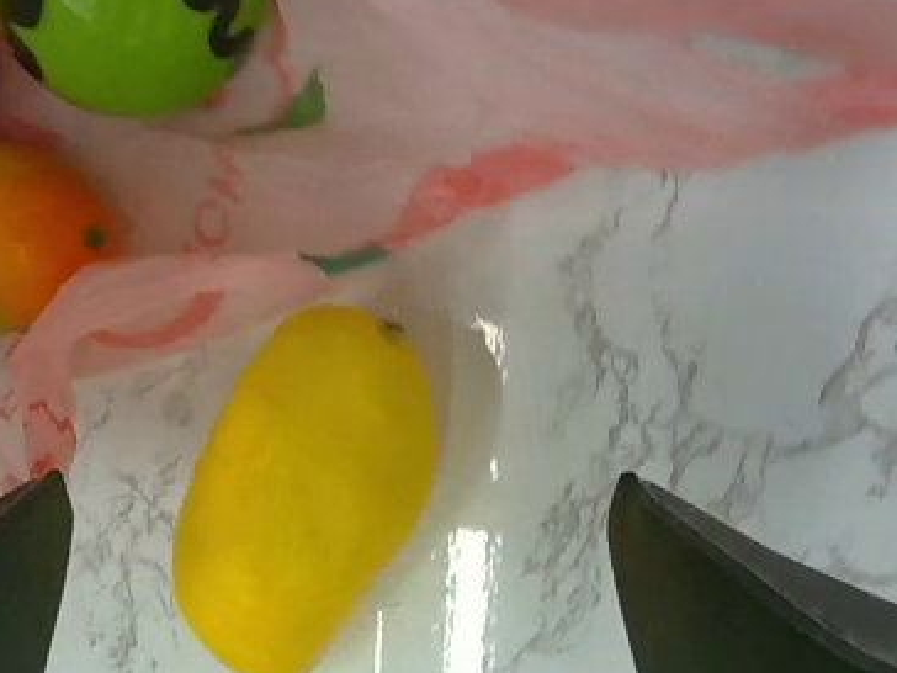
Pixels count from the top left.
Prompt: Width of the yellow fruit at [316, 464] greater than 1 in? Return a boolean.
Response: True

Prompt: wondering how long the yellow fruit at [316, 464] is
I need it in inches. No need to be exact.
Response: 4

